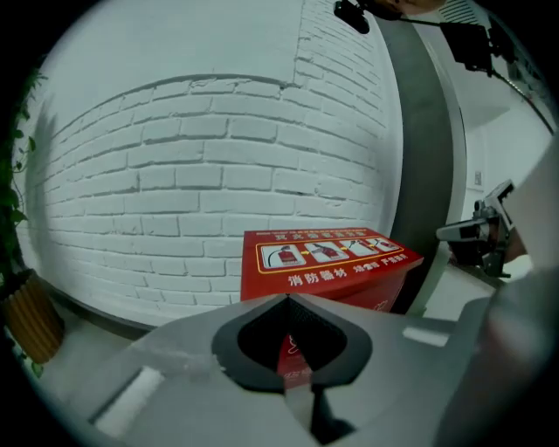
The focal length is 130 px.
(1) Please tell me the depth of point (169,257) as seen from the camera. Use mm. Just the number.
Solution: 305
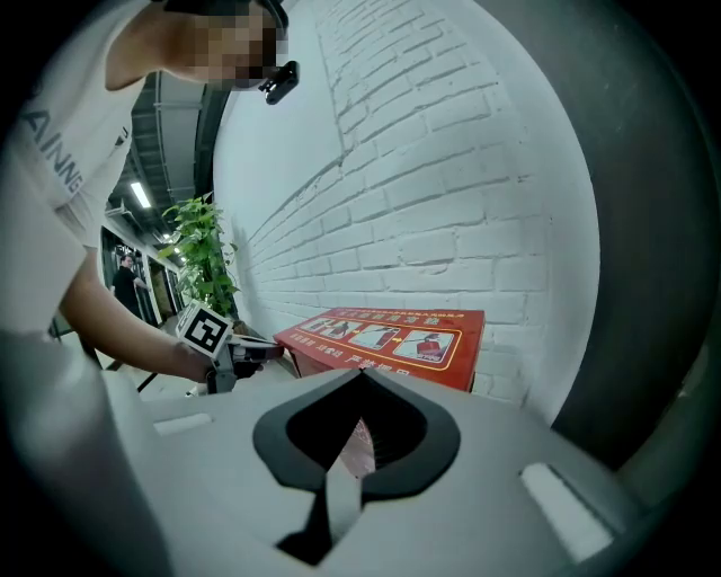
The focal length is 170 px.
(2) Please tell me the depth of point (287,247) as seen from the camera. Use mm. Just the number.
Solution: 699
